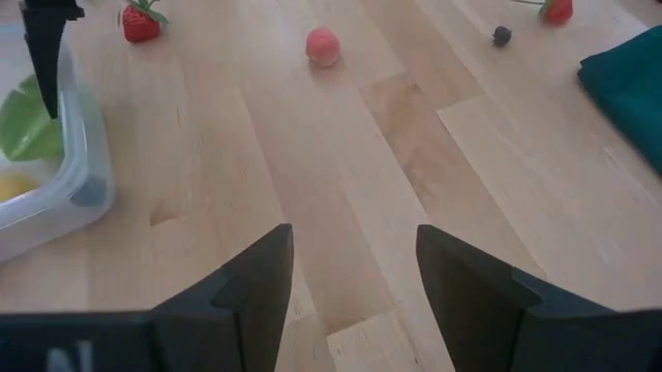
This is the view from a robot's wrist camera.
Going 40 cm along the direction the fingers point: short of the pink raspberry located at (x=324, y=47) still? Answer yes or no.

no

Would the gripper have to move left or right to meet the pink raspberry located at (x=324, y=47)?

left

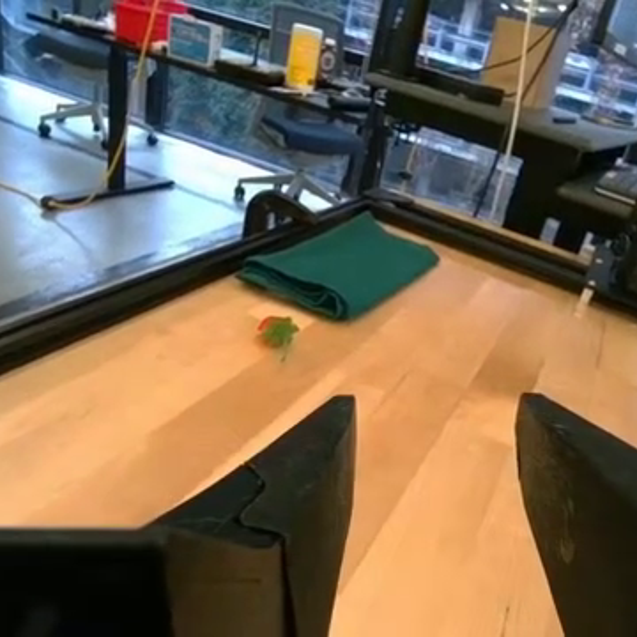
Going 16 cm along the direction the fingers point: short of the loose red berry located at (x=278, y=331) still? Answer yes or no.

yes

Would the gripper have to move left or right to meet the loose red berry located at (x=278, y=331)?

left

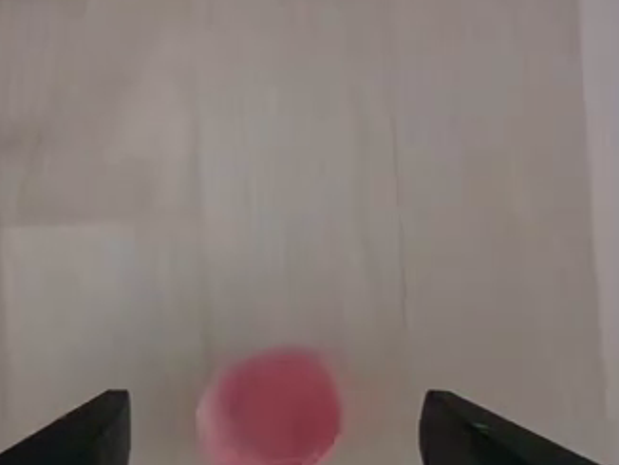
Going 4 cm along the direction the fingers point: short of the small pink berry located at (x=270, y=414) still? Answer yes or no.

no

